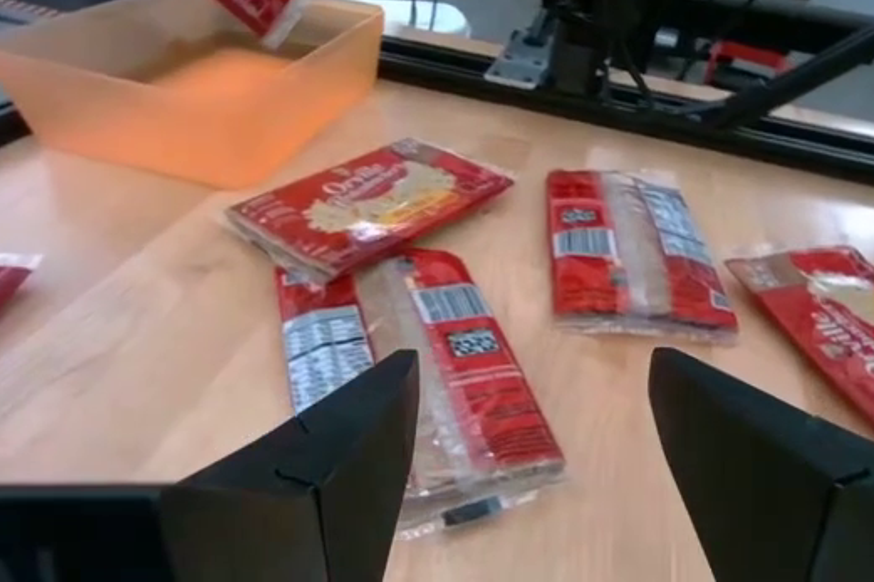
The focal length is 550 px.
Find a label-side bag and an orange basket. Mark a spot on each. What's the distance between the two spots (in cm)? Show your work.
Label-side bag: pixel (638, 285), depth ≈ 31.4 cm
Orange basket: pixel (153, 101), depth ≈ 33.1 cm
Offset in the image plane ≈ 31.4 cm
Depth offset = 33.1 − 31.4 = 1.7 cm
Straight-line distance = √(offset in the image plane² + depth offset²) = √(31.4² + 1.7²) = 31.4 cm
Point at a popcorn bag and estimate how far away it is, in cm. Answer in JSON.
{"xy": [332, 222], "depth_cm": 32.7}
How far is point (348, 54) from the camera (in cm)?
44.9
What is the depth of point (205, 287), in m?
0.295
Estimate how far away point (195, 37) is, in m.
0.516
